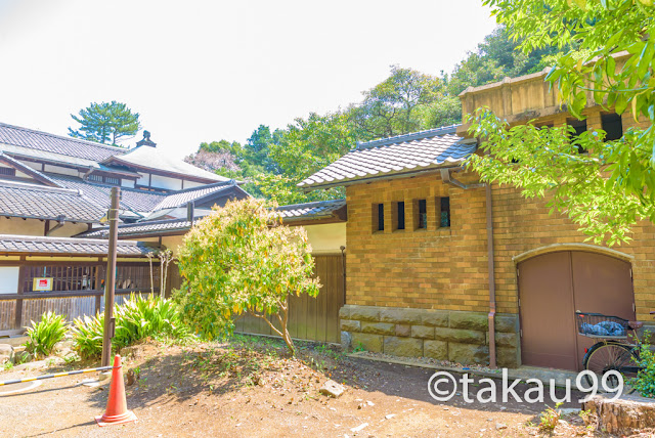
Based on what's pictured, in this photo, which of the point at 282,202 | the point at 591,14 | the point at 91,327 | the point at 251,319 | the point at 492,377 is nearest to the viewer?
the point at 591,14

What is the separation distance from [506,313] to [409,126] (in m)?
16.9

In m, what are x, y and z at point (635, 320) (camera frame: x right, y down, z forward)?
(4.97, 1.64, 6.46)

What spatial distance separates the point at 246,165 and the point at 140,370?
3818 centimetres

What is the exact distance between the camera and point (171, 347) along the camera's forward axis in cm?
812

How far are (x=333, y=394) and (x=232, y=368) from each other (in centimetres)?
183

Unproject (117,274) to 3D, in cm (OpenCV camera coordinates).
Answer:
(-703, 186, 1338)

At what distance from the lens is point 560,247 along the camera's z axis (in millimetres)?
7078

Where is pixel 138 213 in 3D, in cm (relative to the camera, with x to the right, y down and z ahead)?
(-1036, -31, 2195)

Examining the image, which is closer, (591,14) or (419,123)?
(591,14)

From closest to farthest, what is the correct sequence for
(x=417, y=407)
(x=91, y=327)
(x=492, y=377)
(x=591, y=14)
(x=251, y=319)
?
(x=591, y=14), (x=417, y=407), (x=492, y=377), (x=91, y=327), (x=251, y=319)

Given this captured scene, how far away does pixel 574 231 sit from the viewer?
693cm

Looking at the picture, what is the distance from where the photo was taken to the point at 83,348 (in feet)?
26.6

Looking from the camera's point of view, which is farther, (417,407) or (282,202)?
(282,202)

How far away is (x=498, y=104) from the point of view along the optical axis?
798 centimetres

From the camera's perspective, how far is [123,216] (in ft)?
68.2

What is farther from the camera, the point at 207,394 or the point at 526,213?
the point at 526,213

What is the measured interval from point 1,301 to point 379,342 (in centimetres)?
986

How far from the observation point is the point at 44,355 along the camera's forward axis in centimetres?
900

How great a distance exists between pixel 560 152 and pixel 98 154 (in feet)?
99.4

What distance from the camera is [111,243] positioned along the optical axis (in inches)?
291

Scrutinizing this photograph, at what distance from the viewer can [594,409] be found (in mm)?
4254

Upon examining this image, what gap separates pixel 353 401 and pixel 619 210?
4.12 meters
